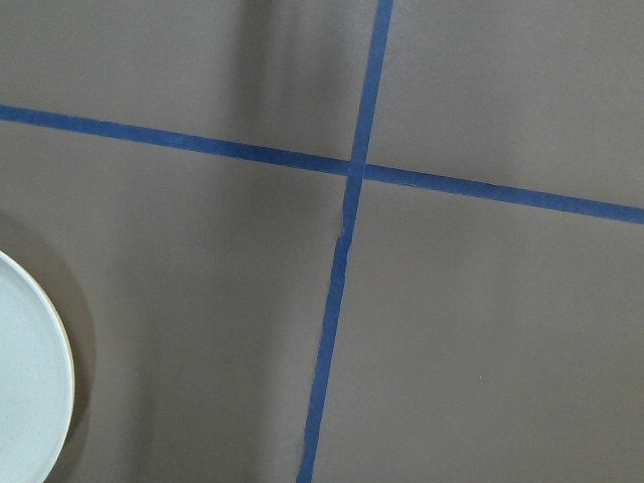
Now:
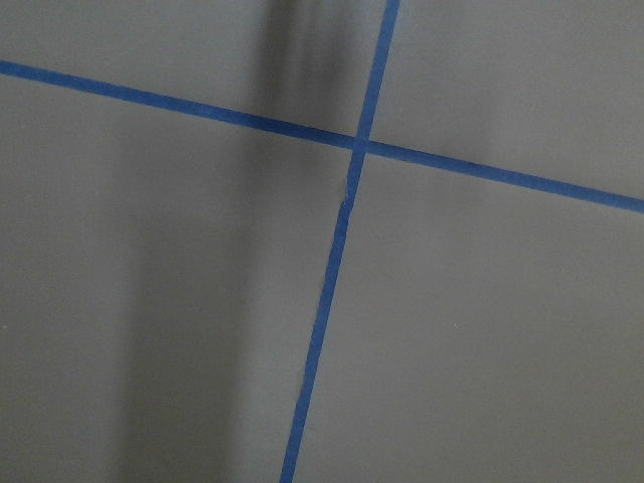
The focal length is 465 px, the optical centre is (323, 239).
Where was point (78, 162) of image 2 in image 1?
[34, 206]
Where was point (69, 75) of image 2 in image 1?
[20, 109]
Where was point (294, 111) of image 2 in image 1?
[276, 134]
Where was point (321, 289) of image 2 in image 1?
[318, 340]
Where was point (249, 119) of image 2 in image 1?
[225, 146]
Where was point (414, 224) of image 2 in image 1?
[424, 260]
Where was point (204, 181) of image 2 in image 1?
[177, 221]
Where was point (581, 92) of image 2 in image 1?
[616, 93]
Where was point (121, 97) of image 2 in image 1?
[78, 129]
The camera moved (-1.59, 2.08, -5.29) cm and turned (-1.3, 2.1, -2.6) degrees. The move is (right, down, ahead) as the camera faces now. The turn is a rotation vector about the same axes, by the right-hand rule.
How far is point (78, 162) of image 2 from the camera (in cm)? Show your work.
Same point in image 1: (34, 206)
Lens distortion: small
Corrected for the turn = (34, 206) rotated by (1.3, -2.1, 2.6) degrees = (11, 181)
Shift in x = 11 - 78 = -67 px
Pixels from centre = 11 - 323 = -312 px
Depth = (focal length × move right - pixels from centre × move ahead) / shift = (465 × (-1.59) - (-312) × (-5.29)) / (-67) = (-739.35 - 1650.48) / (-67) = -2389.83 / (-67) = 35.7 cm
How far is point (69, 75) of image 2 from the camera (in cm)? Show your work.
Same point in image 1: (20, 109)
Lens distortion: small
Corrected for the turn = (20, 109) rotated by (1.3, -2.1, 2.6) degrees = (0, 80)
Shift in x = 0 - 69 = -69 px
Pixels from centre = 0 - 323 = -323 px
Depth = (focal length × move right - pixels from centre × move ahead) / shift = (465 × (-1.59) - (-323) × (-5.29)) / (-69) = (-739.35 - 1708.67) / (-69) = -2448.02 / (-69) = 35.5 cm
